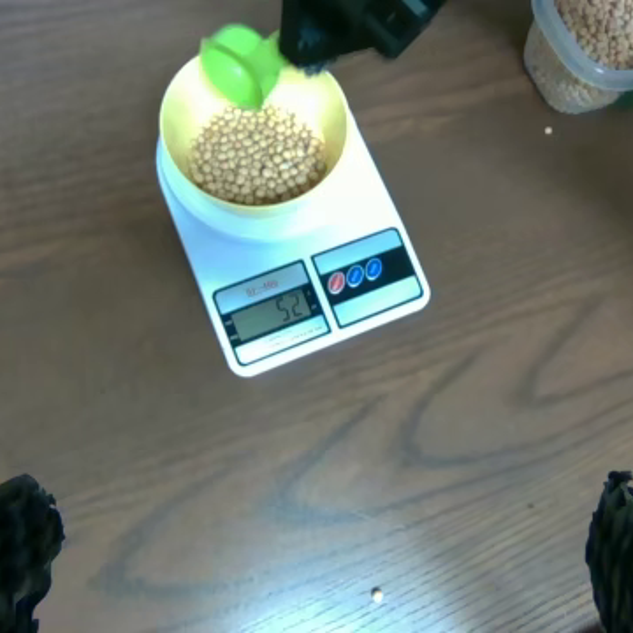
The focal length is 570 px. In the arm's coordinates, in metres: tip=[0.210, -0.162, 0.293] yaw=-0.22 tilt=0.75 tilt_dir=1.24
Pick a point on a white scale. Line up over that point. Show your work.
White scale: pixel (303, 291)
Spot straight below the gripper: (278, 495)
Error right in the picture: about 0.011 m
Error up in the picture: about 0.137 m
Picture right, in the arm's axes = (cos(yaw), sin(yaw)) = (cos(-0.22), sin(-0.22)) = (0.976, -0.218)
Picture up, in the arm's axes = (-sin(yaw), cos(yaw)) = (0.218, 0.976)
Move = error right * picture right + error up * picture up = 0.011 * (0.976, -0.218) + 0.137 * (0.218, 0.976) = (0.041, 0.131) m
Target = tip + move = (0.210, -0.162) + (0.041, 0.131) = (0.251, -0.031) m
Length of the move = sqrt(0.041^2 + 0.131^2) = 0.137 m
Lined up already (within 0.02 m)? 0.137 >= 0.02, so no
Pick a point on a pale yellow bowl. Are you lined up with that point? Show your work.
Pale yellow bowl: pixel (308, 95)
Spot straight below the gripper: (278, 495)
Error right in the picture: about 0.008 m
Error up in the picture: about 0.256 m
Picture right, in the arm's axes = (cos(yaw), sin(yaw)) = (cos(-0.22), sin(-0.22)) = (0.976, -0.218)
Picture up, in the arm's axes = (-sin(yaw), cos(yaw)) = (0.218, 0.976)
Move = error right * picture right + error up * picture up = 0.008 * (0.976, -0.218) + 0.256 * (0.218, 0.976) = (0.064, 0.248) m
Target = tip + move = (0.210, -0.162) + (0.064, 0.248) = (0.274, 0.086) m
Length of the move = sqrt(0.064^2 + 0.248^2) = 0.256 m
Lined up (within 0.02 m)? 0.256 >= 0.02, so no
